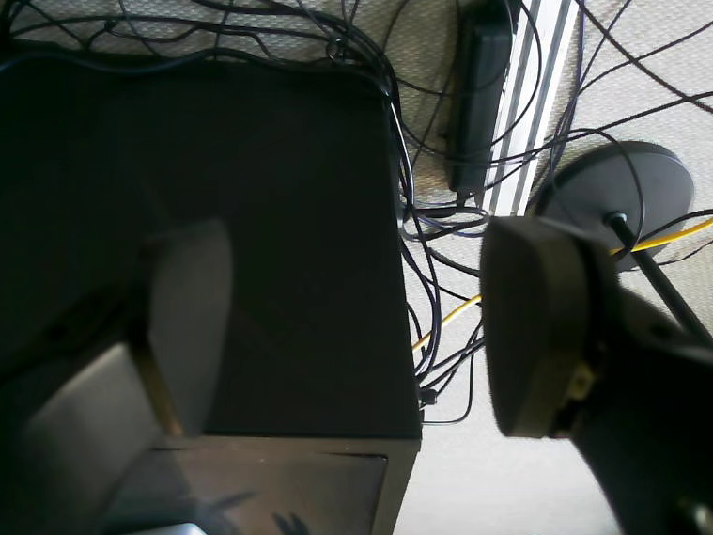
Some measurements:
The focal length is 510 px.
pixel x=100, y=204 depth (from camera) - 37.7 cm.
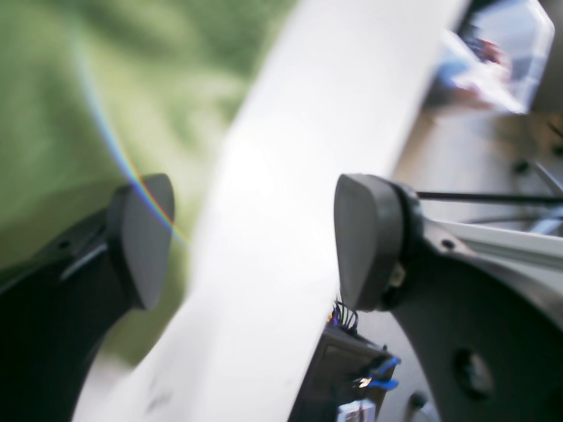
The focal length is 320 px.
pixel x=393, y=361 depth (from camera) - 69.1 cm.
